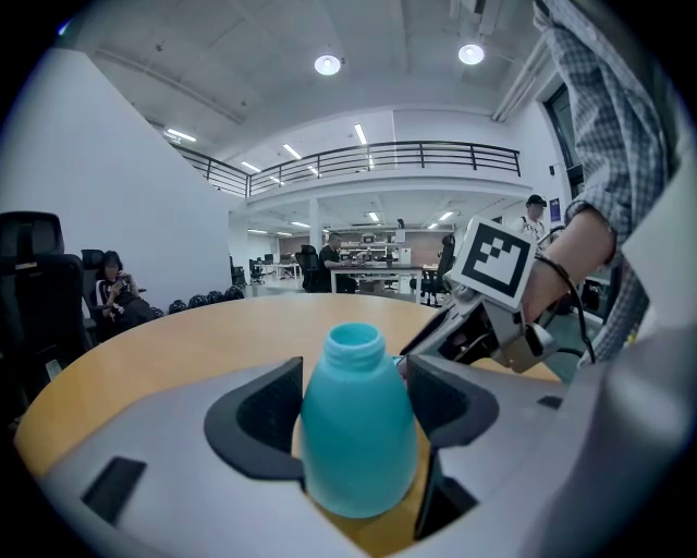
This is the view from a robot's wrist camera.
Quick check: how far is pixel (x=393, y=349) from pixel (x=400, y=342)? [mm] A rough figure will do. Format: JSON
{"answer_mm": 29}
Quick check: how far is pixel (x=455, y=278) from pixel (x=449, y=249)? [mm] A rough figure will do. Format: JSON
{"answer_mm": 1826}
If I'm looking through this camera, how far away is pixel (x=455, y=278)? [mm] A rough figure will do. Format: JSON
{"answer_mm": 126}
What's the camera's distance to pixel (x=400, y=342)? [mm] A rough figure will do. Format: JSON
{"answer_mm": 320}
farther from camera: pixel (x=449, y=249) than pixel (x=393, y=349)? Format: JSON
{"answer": true}
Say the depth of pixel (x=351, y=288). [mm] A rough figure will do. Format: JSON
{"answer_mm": 2518}
